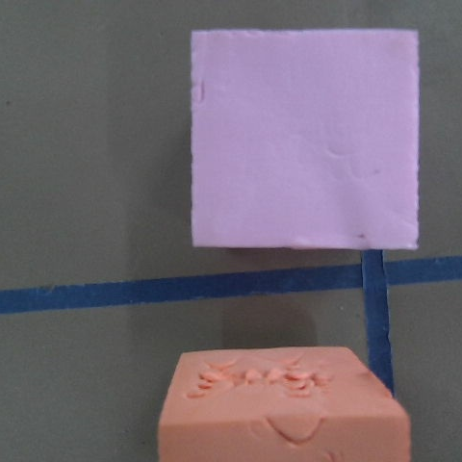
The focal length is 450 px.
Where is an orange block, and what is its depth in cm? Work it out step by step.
Location: (283, 404)
Endpoints: (164, 404), (399, 404)
Size in pixels = 399 − 164 = 235 px
Real size ≈ 6.0 cm
Depth = focal length × real size ÷ size in pixels = 450 × 6.0 ÷ 235 = 11.5 cm
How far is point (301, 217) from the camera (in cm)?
12.2
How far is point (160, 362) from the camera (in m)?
0.182
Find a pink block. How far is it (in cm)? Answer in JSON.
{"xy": [304, 140], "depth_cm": 12.2}
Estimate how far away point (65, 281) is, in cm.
18.2
